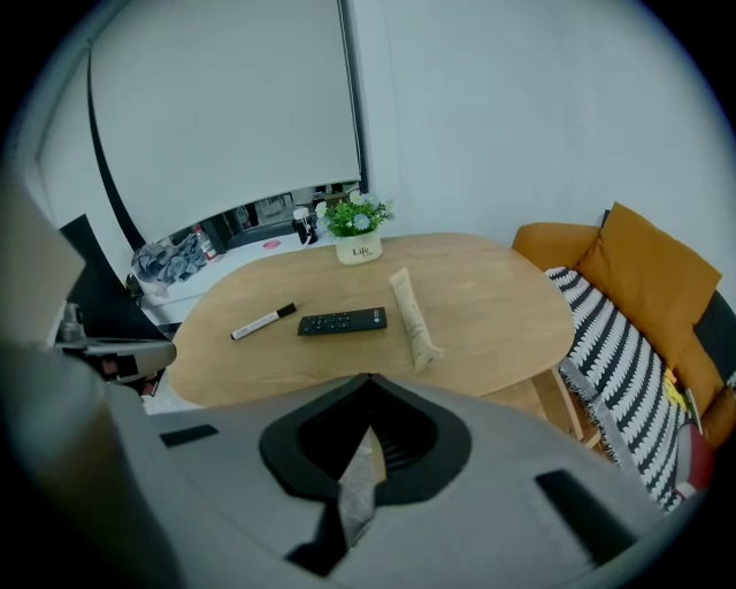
Of the point near (412, 319) and point (246, 183), which lies nearer to the camera?
point near (412, 319)
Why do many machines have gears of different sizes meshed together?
Gears of different sizes trade turning speed for turning force, or the other way round.
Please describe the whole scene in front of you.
A light wooden table with rounded ends holds a marker, a black remote, a long pale packet and a white pot of green leaves and flowers. Behind it are a pale wall and a lowered blind above a cluttered white surface, and to the right is an orange-brown sofa with a black and white patterned throw. Part of a grey and black gripper fills the bottom of the view.
Is the remote near (340, 323) in excess of 220 mm from the lens?
yes
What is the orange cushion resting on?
The sofa on the right
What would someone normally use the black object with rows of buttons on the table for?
Controlling a TV or similar device
